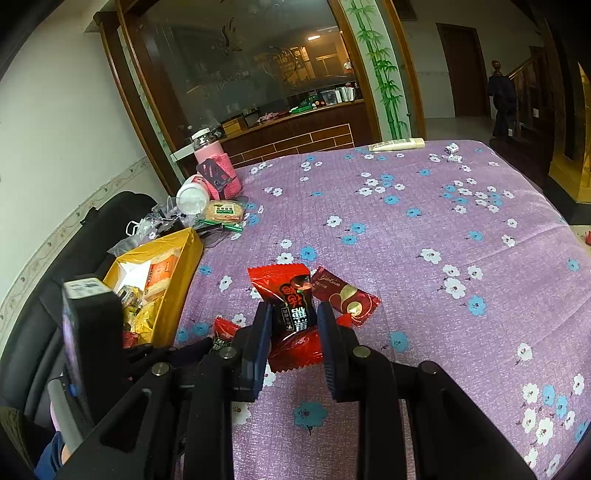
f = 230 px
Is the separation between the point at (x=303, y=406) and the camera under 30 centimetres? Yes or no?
yes

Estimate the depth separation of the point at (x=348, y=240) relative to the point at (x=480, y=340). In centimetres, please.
15.5

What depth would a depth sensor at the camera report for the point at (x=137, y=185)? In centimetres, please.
142.9

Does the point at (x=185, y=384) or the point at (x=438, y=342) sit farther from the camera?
point at (x=438, y=342)

